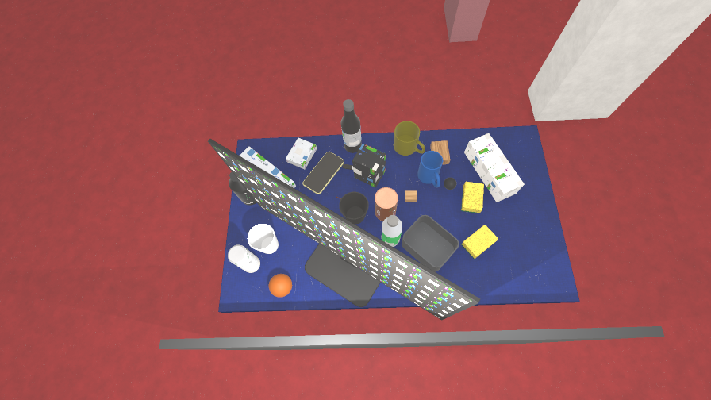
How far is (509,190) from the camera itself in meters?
1.10

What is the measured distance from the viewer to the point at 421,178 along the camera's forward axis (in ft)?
3.91

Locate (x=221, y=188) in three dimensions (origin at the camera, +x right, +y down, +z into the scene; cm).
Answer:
(-73.7, -6.3, 204.6)

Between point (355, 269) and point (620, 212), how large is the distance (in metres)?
1.56

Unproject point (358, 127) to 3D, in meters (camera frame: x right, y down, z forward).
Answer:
(0.009, -0.222, 1.137)

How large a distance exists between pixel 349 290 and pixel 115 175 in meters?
1.75

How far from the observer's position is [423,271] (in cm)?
64.0

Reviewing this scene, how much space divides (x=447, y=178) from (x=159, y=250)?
5.069ft

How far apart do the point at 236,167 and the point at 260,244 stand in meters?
0.39

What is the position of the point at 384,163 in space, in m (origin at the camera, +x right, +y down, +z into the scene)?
(0.091, -0.113, 1.162)

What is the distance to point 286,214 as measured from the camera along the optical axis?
0.95m

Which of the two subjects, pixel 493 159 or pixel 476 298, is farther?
pixel 493 159

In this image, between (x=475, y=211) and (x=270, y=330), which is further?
(x=270, y=330)

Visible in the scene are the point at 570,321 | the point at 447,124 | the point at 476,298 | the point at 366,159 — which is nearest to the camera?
the point at 476,298

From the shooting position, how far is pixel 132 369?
1717mm

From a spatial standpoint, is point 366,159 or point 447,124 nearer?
point 366,159

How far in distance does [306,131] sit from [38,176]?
1562 mm

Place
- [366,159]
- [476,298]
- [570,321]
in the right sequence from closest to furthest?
1. [476,298]
2. [366,159]
3. [570,321]

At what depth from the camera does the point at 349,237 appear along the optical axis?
75.1 cm

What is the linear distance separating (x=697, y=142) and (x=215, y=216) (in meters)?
2.62

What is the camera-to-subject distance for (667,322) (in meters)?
1.68

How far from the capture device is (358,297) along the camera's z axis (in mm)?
1069

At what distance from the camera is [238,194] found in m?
1.13
